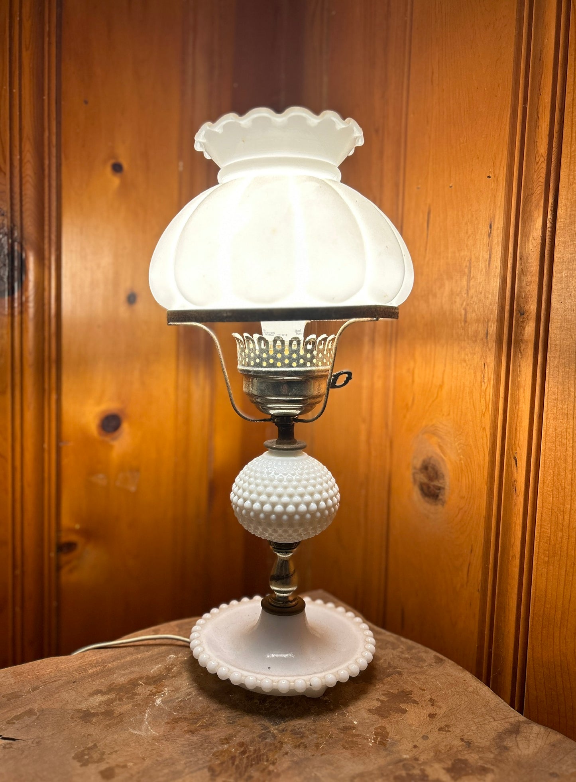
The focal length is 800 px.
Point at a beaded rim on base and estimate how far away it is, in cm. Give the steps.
Location: (278, 681)
Opposite edges: (193, 654), (371, 659)
Size in the image = √((371 − 193)² + (659 − 654)²) = 178 px
Actual size ≈ 14.6 cm
Distance from the camera = focal length × actual size ÷ size in the image = 800 × 14.6 ÷ 178 = 65.6 cm
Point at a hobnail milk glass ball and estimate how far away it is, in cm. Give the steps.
Location: (284, 497)
Opposite edges: (230, 496), (339, 497)
Size in the image = √((339 − 230)² + (497 − 496)²) = 109 px
Actual size ≈ 9.2 cm
Distance from the camera = focal length × actual size ÷ size in the image = 800 × 9.2 ÷ 109 = 67.5 cm
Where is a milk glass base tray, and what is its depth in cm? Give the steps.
Location: (282, 647)
Opposite edges: (190, 643), (374, 650)
Size in the image = √((374 − 190)² + (650 − 643)²) = 184 px
Actual size ≈ 15.9 cm
Distance from the camera = focal length × actual size ÷ size in the image = 800 × 15.9 ÷ 184 = 69.1 cm
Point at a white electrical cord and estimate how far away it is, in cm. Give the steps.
Location: (132, 641)
Opposite edges: (71, 652), (188, 638)
Size in the image = √((188 − 71)² + (652 − 638)²) = 118 px
Actual size ≈ 11.0 cm
Distance from the camera = focal length × actual size ÷ size in the image = 800 × 11.0 ÷ 118 = 74.6 cm
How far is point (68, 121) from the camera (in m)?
0.87
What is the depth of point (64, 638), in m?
0.94
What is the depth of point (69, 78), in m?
0.87
